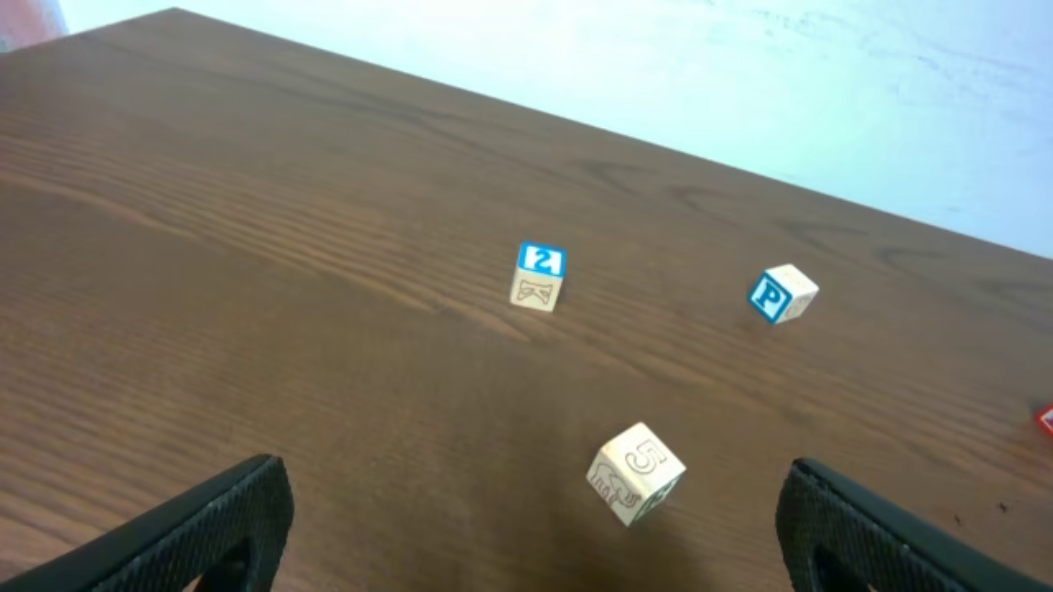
The maximum extent of the stray block at (543, 260) is roughly 4.1 cm.
To grasp the stray block at (543, 260), the gripper must open about 2.9 cm.
The range from the camera to the stray block at (543, 260) is 33.5 cm.
